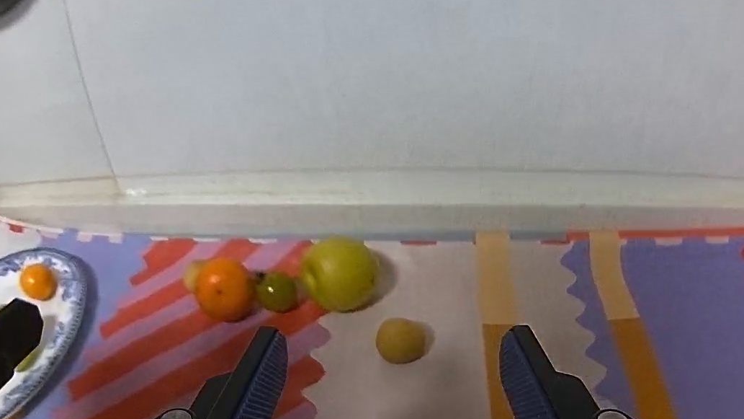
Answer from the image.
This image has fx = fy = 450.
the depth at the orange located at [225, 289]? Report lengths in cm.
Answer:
26.6 centimeters
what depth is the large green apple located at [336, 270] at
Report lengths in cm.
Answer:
26.5 centimeters
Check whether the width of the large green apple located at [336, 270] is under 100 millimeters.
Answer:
yes
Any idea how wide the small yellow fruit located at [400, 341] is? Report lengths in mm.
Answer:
29 millimeters
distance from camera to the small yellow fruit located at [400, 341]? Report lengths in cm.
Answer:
24.4 centimeters
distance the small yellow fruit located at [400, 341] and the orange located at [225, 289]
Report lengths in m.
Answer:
0.116 meters
